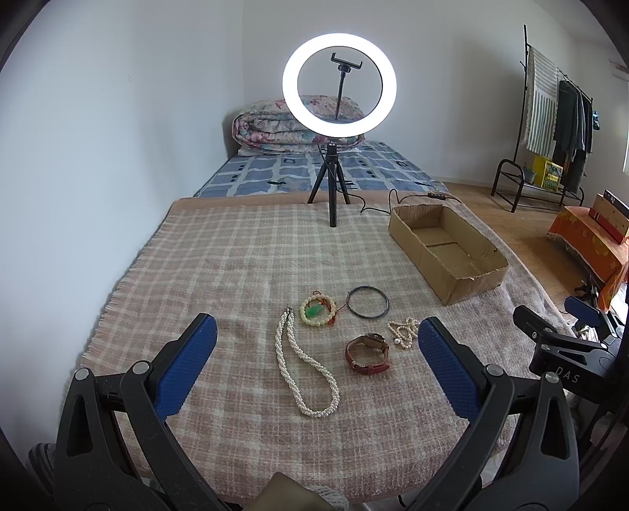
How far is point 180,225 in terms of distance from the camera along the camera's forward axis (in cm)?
59.4

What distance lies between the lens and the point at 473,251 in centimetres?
47.0

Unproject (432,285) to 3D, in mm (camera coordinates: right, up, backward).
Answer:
(214, -69, -404)

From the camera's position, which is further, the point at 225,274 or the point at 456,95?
the point at 456,95

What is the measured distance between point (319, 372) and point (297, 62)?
576mm

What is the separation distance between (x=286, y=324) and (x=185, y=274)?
23.7 centimetres

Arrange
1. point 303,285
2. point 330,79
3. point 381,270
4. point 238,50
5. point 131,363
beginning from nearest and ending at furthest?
point 131,363 → point 303,285 → point 381,270 → point 238,50 → point 330,79

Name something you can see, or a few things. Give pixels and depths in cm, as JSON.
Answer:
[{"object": "checked blanket", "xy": [236, 267], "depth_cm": 45.6}]

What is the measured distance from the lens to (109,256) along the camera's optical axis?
378mm

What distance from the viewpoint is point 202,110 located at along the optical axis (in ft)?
2.68

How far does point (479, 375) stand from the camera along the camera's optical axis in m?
0.06

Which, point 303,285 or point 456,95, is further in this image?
point 456,95

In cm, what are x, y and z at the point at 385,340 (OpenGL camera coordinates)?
(10.4, -13.6, -33.0)

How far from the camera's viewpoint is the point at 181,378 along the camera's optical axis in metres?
0.07

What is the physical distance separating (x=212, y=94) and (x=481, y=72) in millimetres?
2103

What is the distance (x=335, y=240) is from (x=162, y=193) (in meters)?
0.52

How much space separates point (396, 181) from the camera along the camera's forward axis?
90.8 cm

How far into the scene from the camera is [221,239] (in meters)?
0.54
